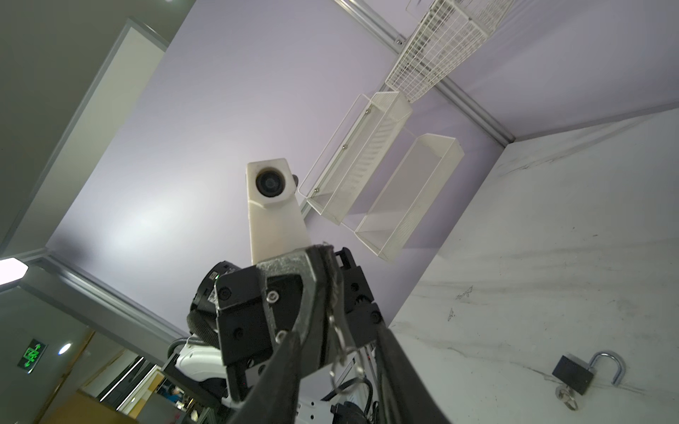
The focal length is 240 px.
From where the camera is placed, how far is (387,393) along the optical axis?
0.073 metres

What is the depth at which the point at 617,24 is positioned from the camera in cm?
36.4

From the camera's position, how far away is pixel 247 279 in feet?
0.499

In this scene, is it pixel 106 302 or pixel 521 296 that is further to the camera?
pixel 106 302

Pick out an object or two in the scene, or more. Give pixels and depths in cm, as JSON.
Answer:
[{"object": "black padlock", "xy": [573, 375], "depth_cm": 29.7}]

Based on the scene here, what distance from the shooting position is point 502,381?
36.7cm

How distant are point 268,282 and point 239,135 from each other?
0.625 metres

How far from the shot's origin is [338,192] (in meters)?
0.571

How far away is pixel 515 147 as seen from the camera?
659 mm

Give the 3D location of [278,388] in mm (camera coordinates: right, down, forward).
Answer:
(-16, 47, 66)

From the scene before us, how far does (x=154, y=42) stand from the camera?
776mm

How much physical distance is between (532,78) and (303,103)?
1.800ft

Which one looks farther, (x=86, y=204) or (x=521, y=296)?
(x=86, y=204)

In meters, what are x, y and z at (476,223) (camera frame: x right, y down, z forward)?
(0.370, 0.045, 0.626)

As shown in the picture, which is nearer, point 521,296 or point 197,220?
point 521,296

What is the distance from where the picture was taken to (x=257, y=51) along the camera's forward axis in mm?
661

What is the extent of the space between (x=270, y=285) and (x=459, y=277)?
1.821 ft

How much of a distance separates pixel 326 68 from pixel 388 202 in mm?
401
